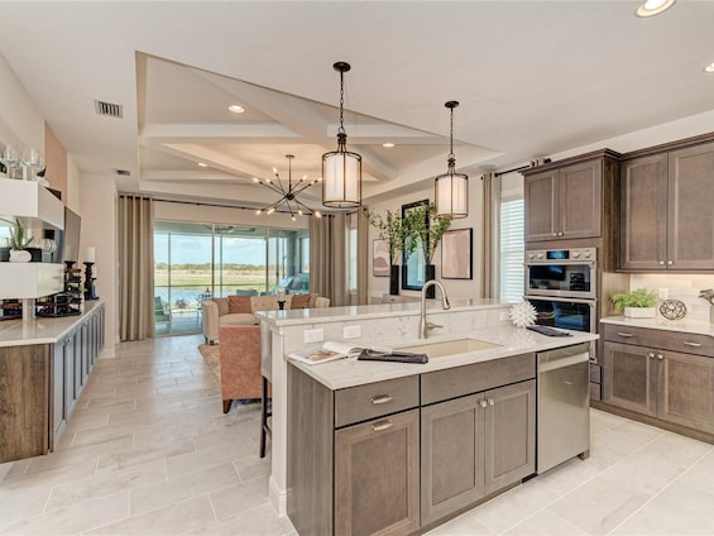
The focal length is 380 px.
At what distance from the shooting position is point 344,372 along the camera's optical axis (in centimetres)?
182

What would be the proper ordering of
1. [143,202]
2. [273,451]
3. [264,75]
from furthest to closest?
1. [143,202]
2. [264,75]
3. [273,451]

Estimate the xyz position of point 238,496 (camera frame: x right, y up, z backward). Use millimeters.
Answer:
(-735, -1422, -2392)

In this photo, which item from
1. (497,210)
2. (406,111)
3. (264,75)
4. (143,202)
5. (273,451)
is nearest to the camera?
(273,451)

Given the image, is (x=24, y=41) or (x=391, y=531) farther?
(x=24, y=41)

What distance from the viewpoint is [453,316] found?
2.91 meters

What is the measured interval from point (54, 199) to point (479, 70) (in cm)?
343

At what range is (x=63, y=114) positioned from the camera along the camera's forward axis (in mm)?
3557

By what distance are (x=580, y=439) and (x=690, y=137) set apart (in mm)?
2831

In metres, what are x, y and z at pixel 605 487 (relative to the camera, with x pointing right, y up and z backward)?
(1.62, -1.43, -2.39)

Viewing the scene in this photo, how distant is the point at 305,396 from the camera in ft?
6.43

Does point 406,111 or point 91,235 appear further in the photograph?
point 91,235

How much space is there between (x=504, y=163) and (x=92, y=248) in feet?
18.3

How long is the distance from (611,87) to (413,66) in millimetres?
1613

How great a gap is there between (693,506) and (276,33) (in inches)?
148

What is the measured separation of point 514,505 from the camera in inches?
87.8

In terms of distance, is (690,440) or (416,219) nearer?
(690,440)

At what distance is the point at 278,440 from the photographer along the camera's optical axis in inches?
89.0

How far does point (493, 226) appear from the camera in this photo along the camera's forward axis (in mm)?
5126

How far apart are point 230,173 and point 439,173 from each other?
3504 mm

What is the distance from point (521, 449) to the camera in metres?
2.32

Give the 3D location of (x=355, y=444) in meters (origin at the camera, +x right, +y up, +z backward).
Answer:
(0.00, -0.81, -1.73)

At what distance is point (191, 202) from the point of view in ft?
25.9
